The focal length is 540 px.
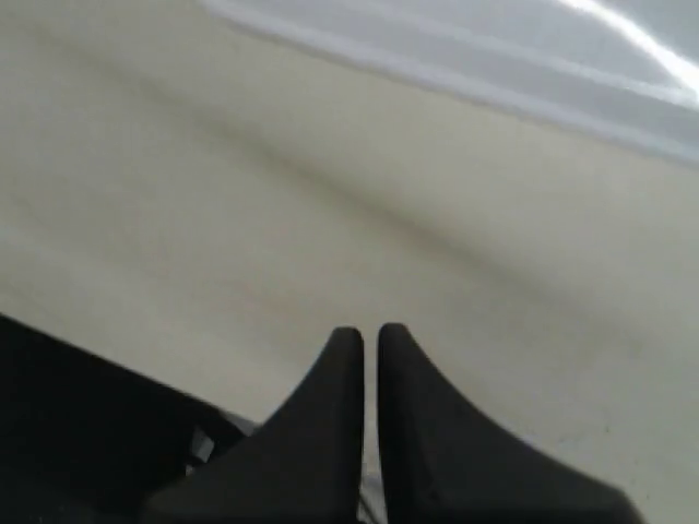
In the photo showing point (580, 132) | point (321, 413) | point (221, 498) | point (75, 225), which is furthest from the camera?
point (75, 225)

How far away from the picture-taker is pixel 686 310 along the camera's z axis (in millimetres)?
223

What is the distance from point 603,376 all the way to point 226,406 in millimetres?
169

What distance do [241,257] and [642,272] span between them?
16.4 centimetres

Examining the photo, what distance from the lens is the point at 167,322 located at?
238 mm

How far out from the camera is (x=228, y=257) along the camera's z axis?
0.23 metres

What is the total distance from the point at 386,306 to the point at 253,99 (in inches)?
3.94

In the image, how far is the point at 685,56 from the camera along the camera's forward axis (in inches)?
7.54

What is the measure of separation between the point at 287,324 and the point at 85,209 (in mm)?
96

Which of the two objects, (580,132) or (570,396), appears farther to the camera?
(570,396)

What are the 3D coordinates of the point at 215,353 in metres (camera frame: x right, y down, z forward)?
(-0.059, 0.051, 0.242)

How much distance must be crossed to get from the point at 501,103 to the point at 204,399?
182mm

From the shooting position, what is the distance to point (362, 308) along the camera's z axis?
0.23 metres

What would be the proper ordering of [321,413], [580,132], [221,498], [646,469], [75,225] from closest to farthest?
1. [221,498]
2. [321,413]
3. [580,132]
4. [75,225]
5. [646,469]

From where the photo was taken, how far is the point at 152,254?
22.7 cm

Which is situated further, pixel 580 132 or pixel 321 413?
pixel 580 132

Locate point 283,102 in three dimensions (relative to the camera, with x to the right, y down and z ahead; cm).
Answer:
(-2.5, -5.2, 20.4)

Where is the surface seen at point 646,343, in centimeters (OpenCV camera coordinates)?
(12.6, 4.4, 22.9)

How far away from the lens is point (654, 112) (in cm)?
19.7

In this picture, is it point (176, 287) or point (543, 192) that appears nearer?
point (543, 192)

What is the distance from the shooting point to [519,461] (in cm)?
6.4

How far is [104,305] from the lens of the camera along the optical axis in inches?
9.31

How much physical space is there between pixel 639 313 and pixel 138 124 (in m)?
0.22
